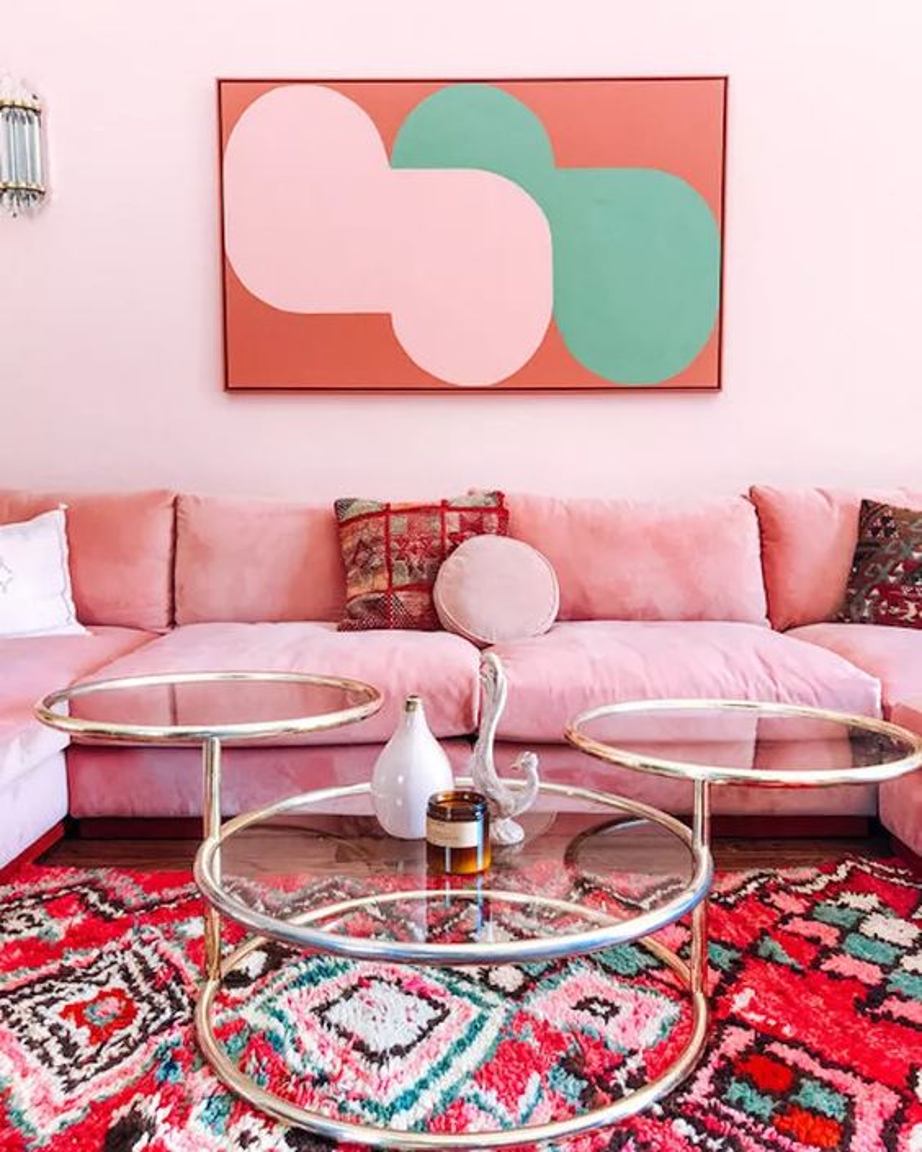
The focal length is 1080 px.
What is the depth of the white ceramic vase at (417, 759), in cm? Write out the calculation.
Endpoints: (416, 695), (405, 840)
Real size ≈ 20.1 cm
Size in pixels = √((416 - 405)² + (840 - 695)²) = 145 px
Depth = focal length · real size / size in pixels = 1080 · 20.1 / 145 = 149.7 cm
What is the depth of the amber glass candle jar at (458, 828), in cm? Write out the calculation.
Endpoints: (458, 789), (458, 876)
Real size ≈ 11.2 cm
Size in pixels = 876 - 789 = 87 px
Depth = focal length · real size / size in pixels = 1080 · 11.2 / 87 = 139.0 cm
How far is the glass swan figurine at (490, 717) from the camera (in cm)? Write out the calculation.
Endpoints: (490, 649), (512, 846)
Real size ≈ 28.1 cm
Size in pixels = √((512 - 490)² + (846 - 649)²) = 198 px
Depth = focal length · real size / size in pixels = 1080 · 28.1 / 198 = 153.3 cm
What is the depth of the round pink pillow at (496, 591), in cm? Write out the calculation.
Endpoints: (433, 591), (559, 591)
Real size ≈ 32.0 cm
Size in pixels = 559 - 433 = 126 px
Depth = focal length · real size / size in pixels = 1080 · 32.0 / 126 = 274.3 cm
